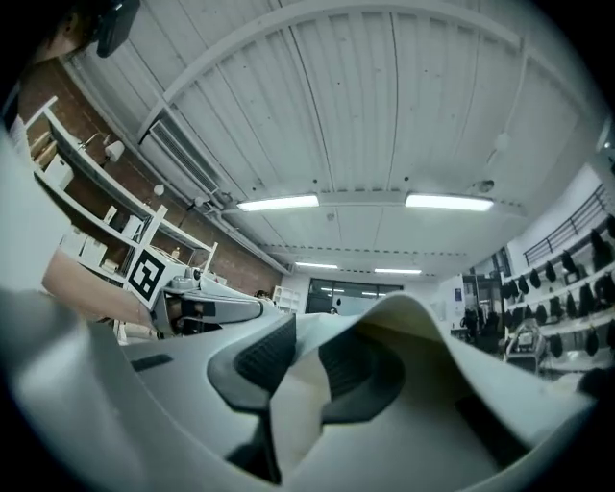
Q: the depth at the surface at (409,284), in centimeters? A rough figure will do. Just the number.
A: 417
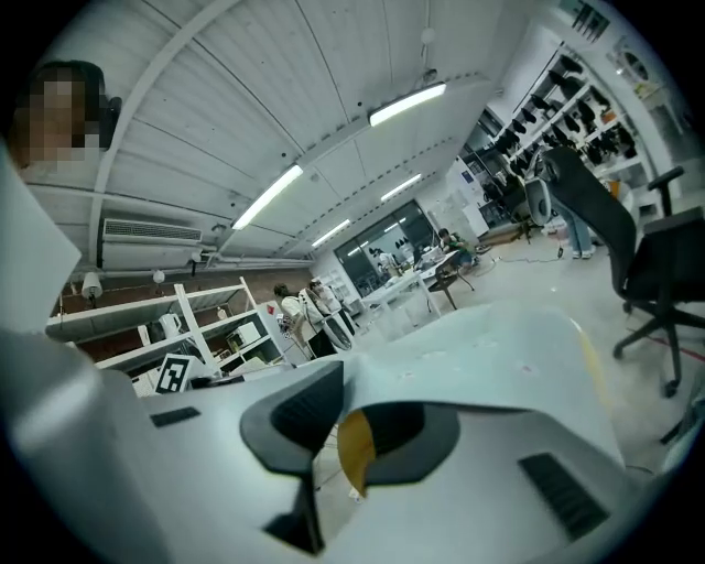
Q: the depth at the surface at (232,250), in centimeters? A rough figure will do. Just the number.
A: 304
